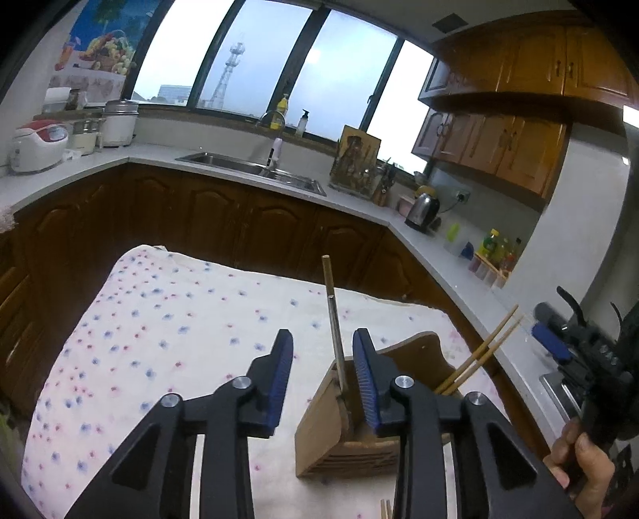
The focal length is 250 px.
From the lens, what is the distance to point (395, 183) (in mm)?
1667

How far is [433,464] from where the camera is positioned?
0.04m

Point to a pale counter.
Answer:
(439,255)

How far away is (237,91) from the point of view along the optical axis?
1.31 meters

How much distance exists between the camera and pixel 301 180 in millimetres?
1362

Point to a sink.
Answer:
(256, 169)

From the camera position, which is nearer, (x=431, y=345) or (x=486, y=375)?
(x=431, y=345)

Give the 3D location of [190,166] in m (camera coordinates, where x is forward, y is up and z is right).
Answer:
(0.915, 0.477, -0.597)

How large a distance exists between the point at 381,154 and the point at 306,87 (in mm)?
764

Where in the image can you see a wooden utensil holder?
(352, 435)

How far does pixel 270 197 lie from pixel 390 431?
1108 millimetres

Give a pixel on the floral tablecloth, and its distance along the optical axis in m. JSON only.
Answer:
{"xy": [172, 339], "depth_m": 0.266}

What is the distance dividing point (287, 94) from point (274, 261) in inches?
46.55

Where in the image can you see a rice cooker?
(38, 143)

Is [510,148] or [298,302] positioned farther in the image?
[510,148]

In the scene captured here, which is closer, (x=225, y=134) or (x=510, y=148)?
(x=510, y=148)

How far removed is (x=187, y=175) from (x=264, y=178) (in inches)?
14.68

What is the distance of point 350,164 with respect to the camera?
1.39 m

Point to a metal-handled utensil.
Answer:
(334,319)

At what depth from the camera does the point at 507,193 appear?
103.4 cm

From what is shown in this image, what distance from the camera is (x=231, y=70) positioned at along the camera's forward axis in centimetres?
121.9

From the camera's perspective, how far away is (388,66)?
1.34 metres

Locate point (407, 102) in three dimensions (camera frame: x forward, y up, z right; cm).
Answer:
(150.5, 133.1, 65.0)
